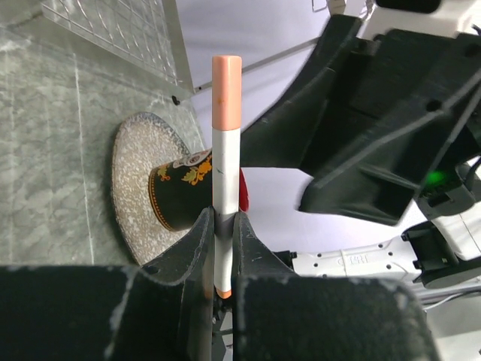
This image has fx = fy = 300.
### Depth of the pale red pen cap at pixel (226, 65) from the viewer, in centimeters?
11cm

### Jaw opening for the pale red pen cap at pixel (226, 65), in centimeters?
1cm

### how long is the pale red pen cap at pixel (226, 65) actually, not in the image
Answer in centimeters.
3cm

